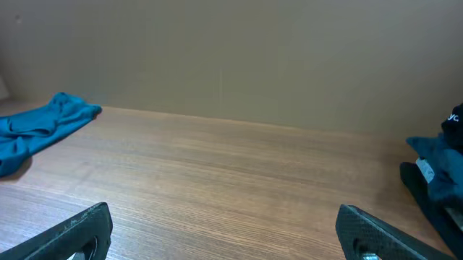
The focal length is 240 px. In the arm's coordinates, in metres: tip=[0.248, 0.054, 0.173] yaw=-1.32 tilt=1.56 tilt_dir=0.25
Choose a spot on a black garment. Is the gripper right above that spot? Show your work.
Black garment: pixel (452, 125)
Where the gripper would land: below the picture
Error right in the picture ≈ 0.353 m
Error up in the picture ≈ 0.268 m
Picture right, in the arm's axes = (cos(yaw), sin(yaw)) = (cos(-1.32), sin(-1.32)) = (0.248, -0.969)
Picture up, in the arm's axes = (-sin(yaw), cos(yaw)) = (0.969, 0.248)
Move = error right * picture right + error up * picture up = 0.353 * (0.248, -0.969) + 0.268 * (0.969, 0.248) = (0.347, -0.276) m
Goal = tip + move = (0.248, 0.054) + (0.347, -0.276) = (0.595, -0.222) m
Length of the move = sqrt(0.347^2 + (-0.276)^2) = 0.443 m
Lined up (within 0.02 m)? 0.443 >= 0.02, so no
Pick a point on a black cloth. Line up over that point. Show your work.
Black cloth: pixel (414, 180)
Where the gripper would land: below the picture
Error right in the picture ≈ 0.307 m
Error up in the picture ≈ 0.243 m
Picture right, in the arm's axes = (cos(yaw), sin(yaw)) = (cos(-1.32), sin(-1.32)) = (0.248, -0.969)
Picture up, in the arm's axes = (-sin(yaw), cos(yaw)) = (0.969, 0.248)
Move = error right * picture right + error up * picture up = 0.307 * (0.248, -0.969) + 0.243 * (0.969, 0.248) = (0.312, -0.237) m
Goal = tip + move = (0.248, 0.054) + (0.312, -0.237) = (0.560, -0.183) m
Length of the move = sqrt(0.312^2 + (-0.237)^2) = 0.392 m
Lined up already (within 0.02 m)? 0.392 >= 0.02, so no
